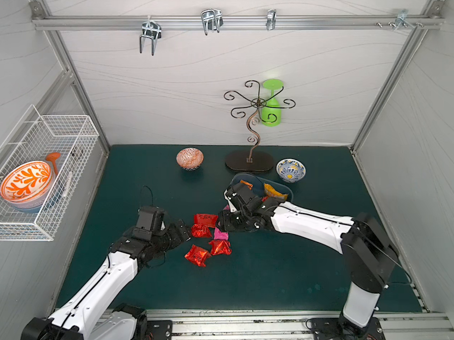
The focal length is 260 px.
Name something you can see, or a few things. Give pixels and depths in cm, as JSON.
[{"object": "copper mug tree stand", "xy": [249, 161], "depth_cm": 117.1}, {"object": "orange and blue patterned bowl", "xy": [189, 158], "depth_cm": 117.7}, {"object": "blue yellow patterned small bowl", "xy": [293, 170], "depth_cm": 113.5}, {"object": "orange spoon in basket", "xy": [54, 156], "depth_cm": 76.0}, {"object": "aluminium base rail", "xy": [242, 329], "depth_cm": 76.4}, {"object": "orange white floral bowl", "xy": [27, 186], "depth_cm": 65.3}]
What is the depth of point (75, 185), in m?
0.694
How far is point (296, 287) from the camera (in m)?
0.850
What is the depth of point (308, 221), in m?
0.564
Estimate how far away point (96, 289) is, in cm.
48.6
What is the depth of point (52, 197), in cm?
59.9
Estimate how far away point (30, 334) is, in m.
0.402
